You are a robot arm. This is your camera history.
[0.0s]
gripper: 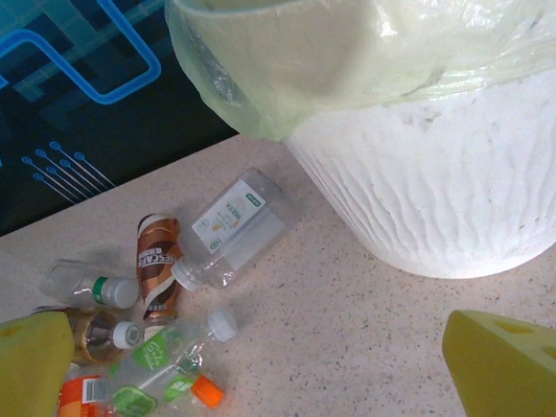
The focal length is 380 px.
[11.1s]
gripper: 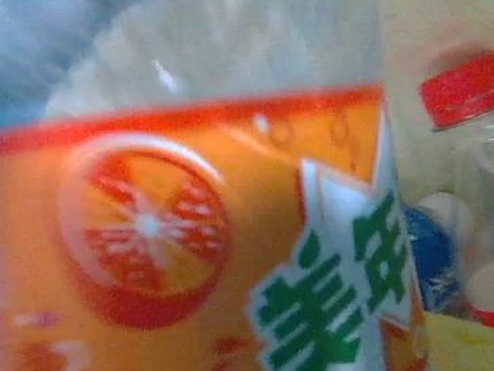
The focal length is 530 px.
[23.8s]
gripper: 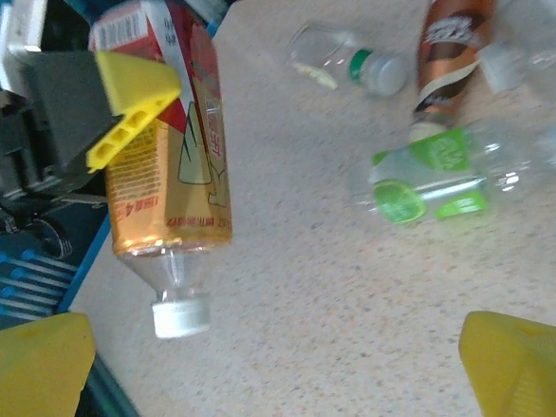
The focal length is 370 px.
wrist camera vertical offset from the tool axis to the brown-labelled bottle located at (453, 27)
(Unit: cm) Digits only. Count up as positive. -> +5.9
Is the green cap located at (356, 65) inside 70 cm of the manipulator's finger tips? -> Yep.
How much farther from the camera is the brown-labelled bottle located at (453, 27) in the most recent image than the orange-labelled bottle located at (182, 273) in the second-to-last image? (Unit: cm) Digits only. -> 26.5
